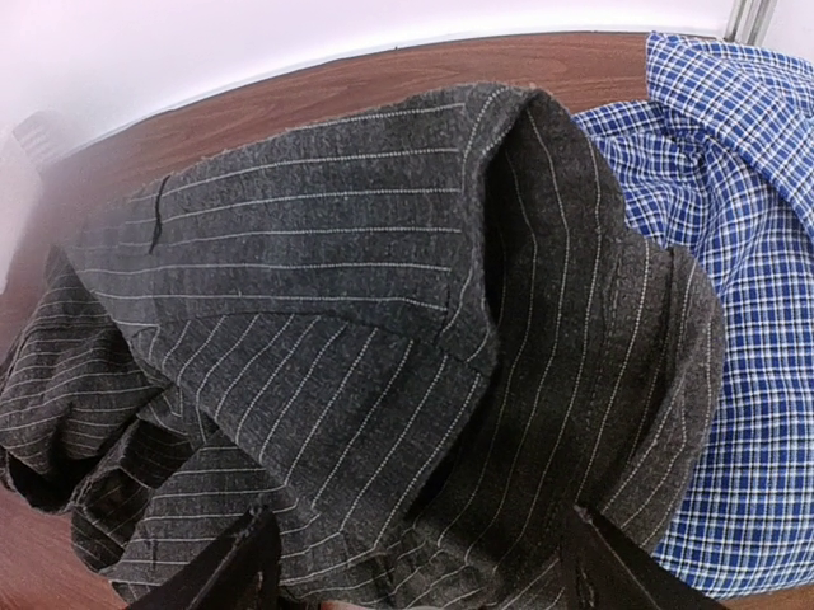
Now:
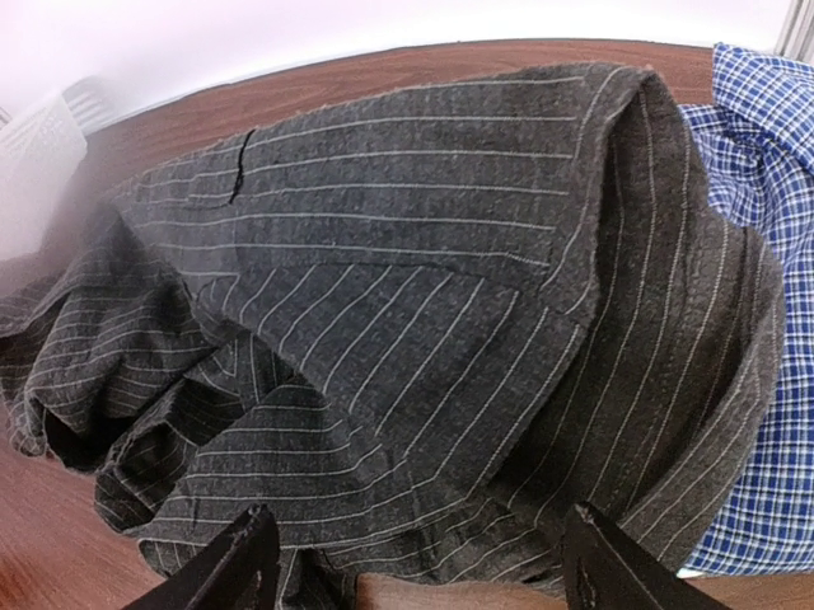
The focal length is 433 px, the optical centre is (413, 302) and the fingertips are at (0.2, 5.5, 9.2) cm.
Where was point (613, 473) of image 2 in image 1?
[542, 511]
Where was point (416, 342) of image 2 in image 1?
[312, 396]
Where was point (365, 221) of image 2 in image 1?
[266, 270]
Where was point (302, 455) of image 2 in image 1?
[247, 495]
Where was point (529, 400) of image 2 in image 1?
[428, 455]
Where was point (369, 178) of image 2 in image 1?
[267, 225]
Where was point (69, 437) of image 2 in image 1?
[34, 479]
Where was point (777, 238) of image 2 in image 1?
[721, 246]
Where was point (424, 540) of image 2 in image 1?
[378, 568]
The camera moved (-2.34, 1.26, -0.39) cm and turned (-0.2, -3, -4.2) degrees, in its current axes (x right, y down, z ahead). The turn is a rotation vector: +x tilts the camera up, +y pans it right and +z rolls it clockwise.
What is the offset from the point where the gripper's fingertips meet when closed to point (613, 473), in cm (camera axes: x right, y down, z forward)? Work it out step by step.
Same point in image 1: (542, 511)
Lens distortion: too large to triangulate
Estimated depth ≈ 12.1 cm
Right of the camera ≈ 6.4 cm
Down from the camera ≈ 5.5 cm
From the fingertips = (right, down, depth) − fingertips = (6.4, 5.5, 12.1) − (0.2, 5.5, 9.2) = (6.2, 0.0, 2.9) cm
Between the fingers? no
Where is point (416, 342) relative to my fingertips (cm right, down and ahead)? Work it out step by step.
Same point in image 1: (312, 396)
Lens distortion: small
With the camera's turn undone = (312, 396) rotated by (0.2, 3, 4.2) degrees = (329, 387)
Shift in x = 329 − 416 = -87 px
Pixels from centre = 329 − 413 = -84 px
Depth = (focal length × move right − pixels from centre × move ahead) / shift = (433 × (-2.34) − (-84) × (-0.39)) / (-87) = (-1013.22 − 32.76) / (-87) = -1045.98 / (-87) = 12.0 cm
Right of the camera = (x − centre x) × depth / focal length = (416 − 413) × 12.0 / 433 = 0.1 cm
Down from the camera = (y − centre y) × depth / focal length = (342 − 302) × 12.0 / 433 = 1.1 cm
From the fingertips = (right, down, depth) − fingertips = (0.1, 1.1, 12.0) − (0.2, 5.5, 9.2) = (-0.1, -4.4, 2.8) cm
Between the fingers? no
